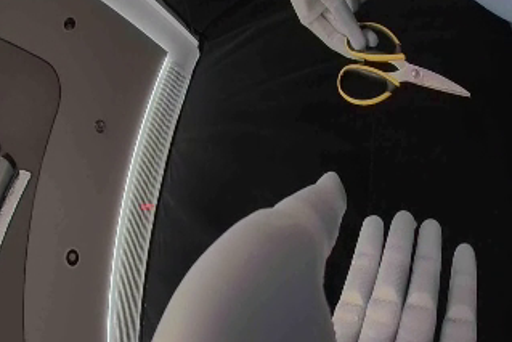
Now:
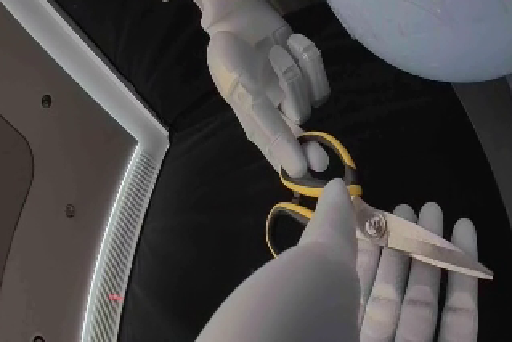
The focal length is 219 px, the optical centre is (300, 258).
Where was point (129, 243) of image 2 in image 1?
[159, 154]
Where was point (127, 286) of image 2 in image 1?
[159, 194]
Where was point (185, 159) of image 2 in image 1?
[218, 68]
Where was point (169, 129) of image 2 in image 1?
[199, 38]
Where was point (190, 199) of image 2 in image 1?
[223, 108]
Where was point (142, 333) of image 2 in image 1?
[173, 239]
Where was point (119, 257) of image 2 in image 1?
[151, 168]
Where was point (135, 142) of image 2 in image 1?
[164, 53]
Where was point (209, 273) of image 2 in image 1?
[243, 180]
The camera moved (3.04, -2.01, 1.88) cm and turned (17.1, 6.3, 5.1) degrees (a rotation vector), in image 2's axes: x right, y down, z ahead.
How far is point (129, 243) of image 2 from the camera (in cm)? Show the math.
In image 1: (159, 154)
Lens distortion: too large to triangulate
Estimated depth: about 109.4 cm
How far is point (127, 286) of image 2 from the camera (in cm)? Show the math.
In image 1: (159, 194)
Lens distortion: too large to triangulate
Estimated depth: about 106.2 cm
